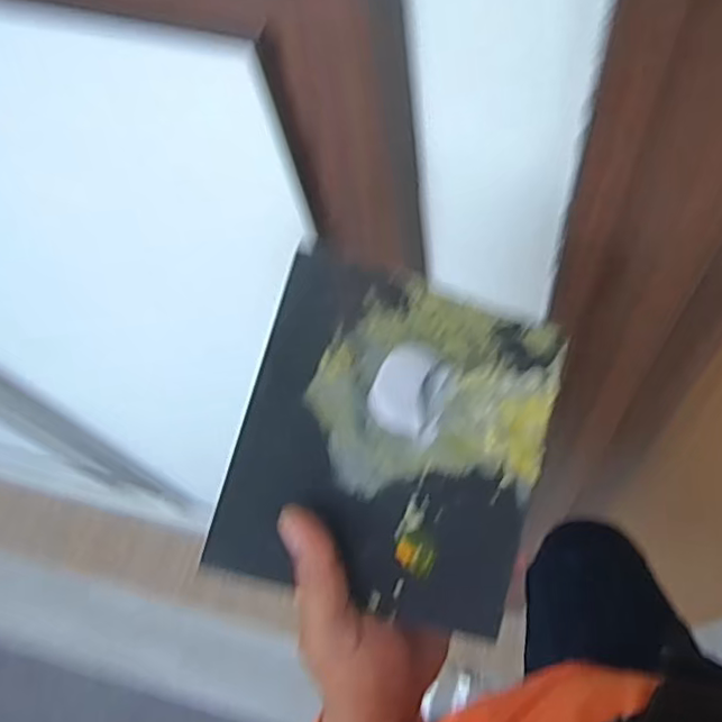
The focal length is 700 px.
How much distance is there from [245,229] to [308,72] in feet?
4.602

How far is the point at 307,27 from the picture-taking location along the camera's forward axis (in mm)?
425

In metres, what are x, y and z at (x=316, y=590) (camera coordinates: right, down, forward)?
(-0.020, 0.107, 0.325)

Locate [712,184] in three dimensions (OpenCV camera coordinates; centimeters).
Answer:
(20.4, -10.2, 39.0)

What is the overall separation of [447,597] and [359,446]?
0.289 ft

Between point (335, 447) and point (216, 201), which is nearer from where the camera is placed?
point (335, 447)

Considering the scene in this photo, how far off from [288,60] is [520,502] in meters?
0.304

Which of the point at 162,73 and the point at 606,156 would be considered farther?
the point at 162,73

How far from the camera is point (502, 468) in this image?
35.7 centimetres

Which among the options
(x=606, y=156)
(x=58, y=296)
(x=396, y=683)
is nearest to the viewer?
(x=396, y=683)

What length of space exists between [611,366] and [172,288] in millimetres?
1437

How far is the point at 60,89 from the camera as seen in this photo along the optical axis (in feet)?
4.633

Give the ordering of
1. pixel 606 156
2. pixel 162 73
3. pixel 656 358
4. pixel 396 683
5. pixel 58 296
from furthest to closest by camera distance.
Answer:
pixel 58 296 → pixel 162 73 → pixel 656 358 → pixel 606 156 → pixel 396 683

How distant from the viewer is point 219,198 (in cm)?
176.0

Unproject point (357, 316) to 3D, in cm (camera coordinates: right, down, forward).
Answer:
(0.0, -2.3, 37.5)

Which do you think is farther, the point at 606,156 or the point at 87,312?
the point at 87,312

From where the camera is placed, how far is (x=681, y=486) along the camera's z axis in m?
0.879

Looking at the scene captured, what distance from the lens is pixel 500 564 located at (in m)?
0.348

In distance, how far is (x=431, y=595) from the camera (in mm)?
345

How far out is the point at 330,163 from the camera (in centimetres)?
53.0

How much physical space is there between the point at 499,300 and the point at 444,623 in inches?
11.28

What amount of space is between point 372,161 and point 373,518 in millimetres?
277

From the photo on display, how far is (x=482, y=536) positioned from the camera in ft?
1.149
